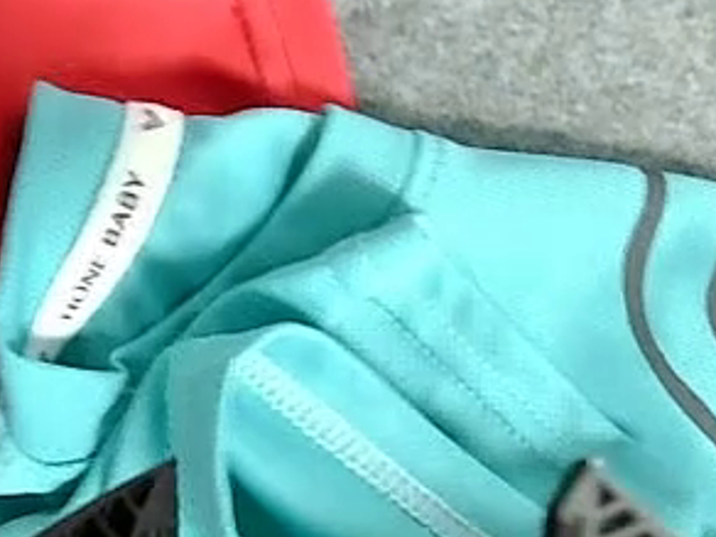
Input: which is deeper the spot at pixel x=599, y=45 or the spot at pixel x=641, y=528
Reply in plain English.
Output: Farther: the spot at pixel x=599, y=45
Input: Please estimate how far the spot at pixel x=599, y=45 lies from the spot at pixel x=599, y=136. Reply in plain English.
Output: ~0.018 m
Input: How far is the spot at pixel x=589, y=342 away from the spot at pixel x=479, y=79? Reply in plain English.
Output: It's about 0.056 m.
Input: More than 0.5 m between the camera and the spot at pixel x=589, y=342? Return a boolean.
Output: false
Input: How long would a straight line from the spot at pixel x=420, y=62 to the spot at pixel x=641, y=528 be? Reply in plain English.
Output: Just about 0.131 m.
Input: Give me the depth of the spot at pixel x=226, y=207. Reply in plain English.
Output: Roughly 0.200 m.
